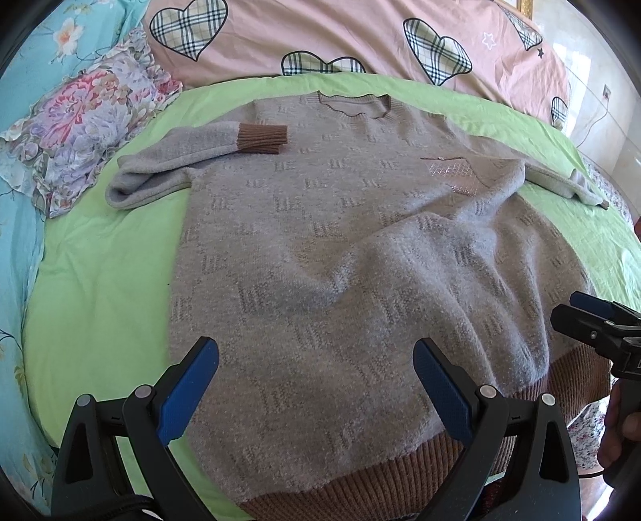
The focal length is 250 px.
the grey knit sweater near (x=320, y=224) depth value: 0.25 m
